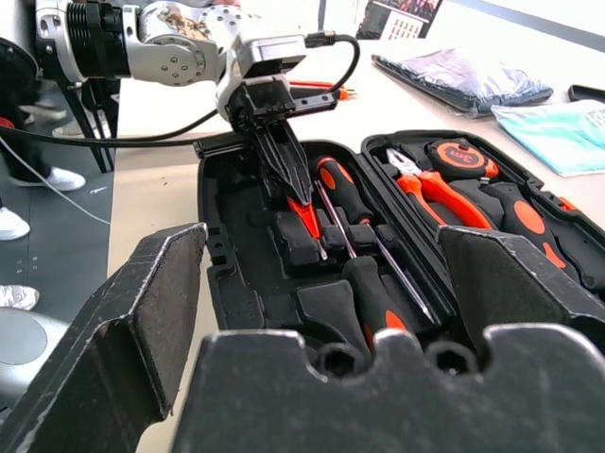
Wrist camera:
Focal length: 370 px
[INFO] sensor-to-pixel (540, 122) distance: 48.6cm
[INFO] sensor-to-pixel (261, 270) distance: 24.8cm
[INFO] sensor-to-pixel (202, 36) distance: 30.2cm
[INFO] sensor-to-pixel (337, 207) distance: 29.3cm
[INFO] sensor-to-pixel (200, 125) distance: 41.1cm
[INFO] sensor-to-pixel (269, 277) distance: 24.4cm
